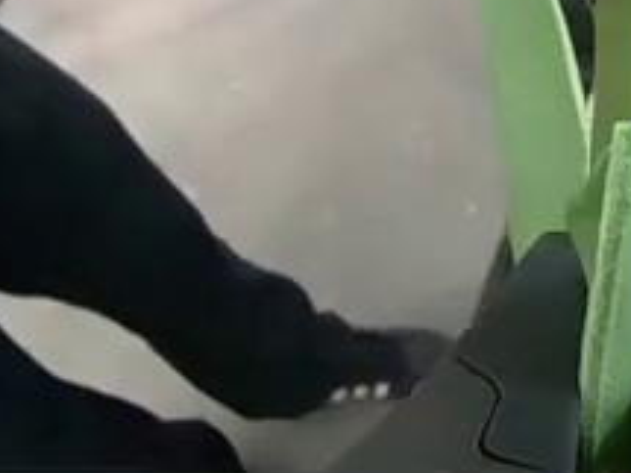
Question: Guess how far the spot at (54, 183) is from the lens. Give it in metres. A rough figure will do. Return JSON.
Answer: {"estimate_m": 0.90}

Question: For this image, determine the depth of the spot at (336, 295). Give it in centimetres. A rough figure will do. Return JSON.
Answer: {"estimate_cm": 153}

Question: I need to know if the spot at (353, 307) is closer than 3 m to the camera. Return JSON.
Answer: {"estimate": true}

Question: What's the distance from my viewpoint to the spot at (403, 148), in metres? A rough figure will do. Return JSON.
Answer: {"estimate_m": 1.63}

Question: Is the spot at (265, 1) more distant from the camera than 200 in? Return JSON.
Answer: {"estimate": false}

